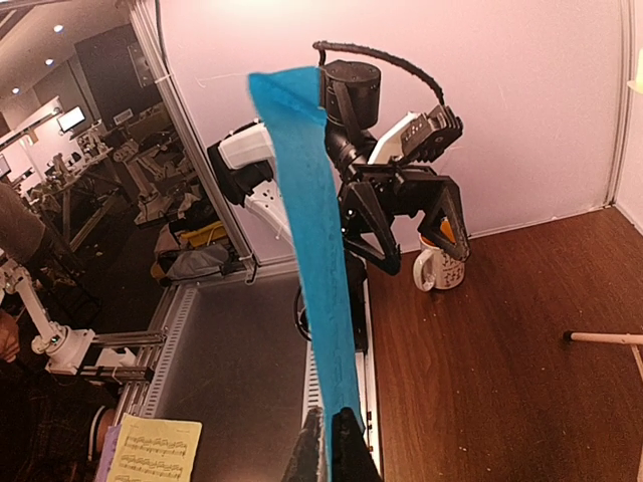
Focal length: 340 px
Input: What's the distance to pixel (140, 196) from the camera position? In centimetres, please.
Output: approximately 123.6 cm
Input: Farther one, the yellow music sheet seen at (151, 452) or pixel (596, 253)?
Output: pixel (596, 253)
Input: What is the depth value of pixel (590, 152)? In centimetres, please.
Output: approximately 65.7 cm
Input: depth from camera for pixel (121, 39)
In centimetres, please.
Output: approximately 58.6 cm
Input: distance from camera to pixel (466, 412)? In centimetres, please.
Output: approximately 45.9 cm
